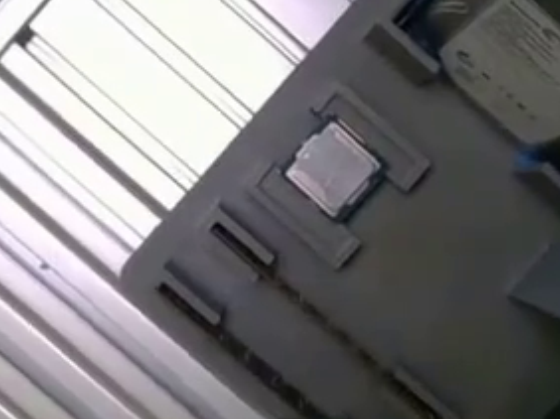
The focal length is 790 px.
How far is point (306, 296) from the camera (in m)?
0.36
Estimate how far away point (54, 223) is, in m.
0.38
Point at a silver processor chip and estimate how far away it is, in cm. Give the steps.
Location: (334, 167)
Edges: (305, 141), (360, 196)
Size in the image = √((360 − 305)² + (196 − 141)²) = 78 px
True size ≈ 3.5 cm
Depth = focal length × true size ÷ size in the image = 790 × 3.5 ÷ 78 = 35.4 cm
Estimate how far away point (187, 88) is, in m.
0.37
